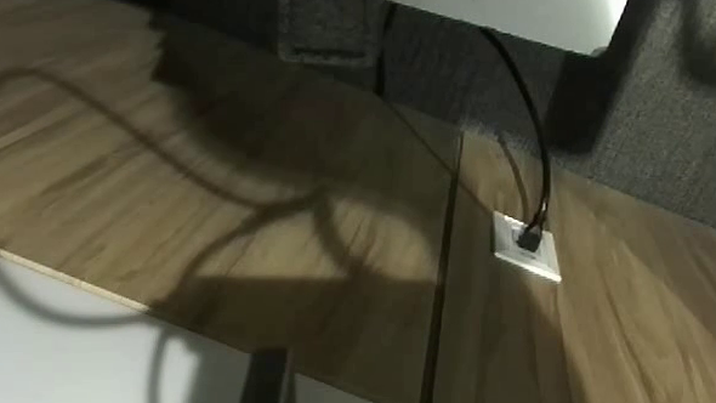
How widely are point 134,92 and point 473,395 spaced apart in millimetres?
590

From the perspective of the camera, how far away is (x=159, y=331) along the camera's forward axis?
645 millimetres

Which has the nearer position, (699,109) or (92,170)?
(92,170)

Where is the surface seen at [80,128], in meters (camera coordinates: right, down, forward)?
(-0.283, -0.074, 0.931)

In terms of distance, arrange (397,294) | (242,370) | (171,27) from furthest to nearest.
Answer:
(171,27)
(397,294)
(242,370)

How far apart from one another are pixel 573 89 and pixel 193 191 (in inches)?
31.06

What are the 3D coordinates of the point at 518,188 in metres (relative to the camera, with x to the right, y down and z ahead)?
(0.228, -0.017, 1.264)

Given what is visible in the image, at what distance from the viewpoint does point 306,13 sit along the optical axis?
1.447ft

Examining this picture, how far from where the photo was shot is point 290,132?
1149mm

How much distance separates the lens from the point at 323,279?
2.653 ft

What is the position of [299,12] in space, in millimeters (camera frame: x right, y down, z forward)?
(-28, -91, 442)

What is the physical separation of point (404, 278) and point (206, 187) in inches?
8.65

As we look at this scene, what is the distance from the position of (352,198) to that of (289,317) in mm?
306

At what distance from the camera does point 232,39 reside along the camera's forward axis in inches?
57.34

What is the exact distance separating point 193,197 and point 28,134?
0.169 meters

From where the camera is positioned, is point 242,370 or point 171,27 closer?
point 242,370

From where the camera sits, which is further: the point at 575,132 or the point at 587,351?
the point at 575,132

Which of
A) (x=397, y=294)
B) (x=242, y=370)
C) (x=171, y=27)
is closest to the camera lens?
(x=242, y=370)

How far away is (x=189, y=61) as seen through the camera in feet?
4.174

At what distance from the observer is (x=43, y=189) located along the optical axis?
0.781m

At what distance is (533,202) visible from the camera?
4.065ft

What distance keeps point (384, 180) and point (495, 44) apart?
41.5 centimetres

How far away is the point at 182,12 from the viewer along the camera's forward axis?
146.3 cm
